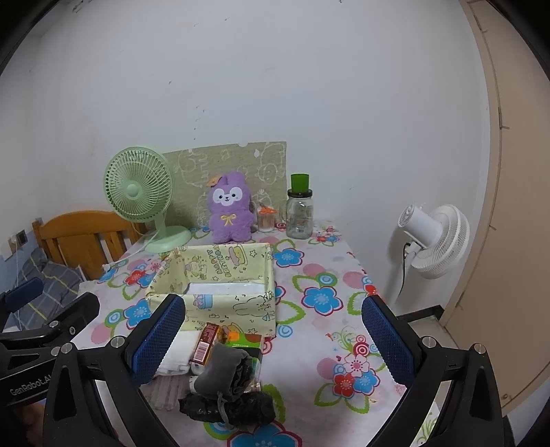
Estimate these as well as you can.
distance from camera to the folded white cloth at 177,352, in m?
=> 0.237m
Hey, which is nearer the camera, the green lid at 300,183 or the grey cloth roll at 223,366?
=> the grey cloth roll
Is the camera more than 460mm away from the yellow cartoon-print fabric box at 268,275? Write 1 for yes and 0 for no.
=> 0
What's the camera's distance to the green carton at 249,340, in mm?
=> 282mm
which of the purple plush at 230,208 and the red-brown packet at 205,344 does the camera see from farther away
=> the purple plush
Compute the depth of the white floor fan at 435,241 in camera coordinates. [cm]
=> 57.0cm
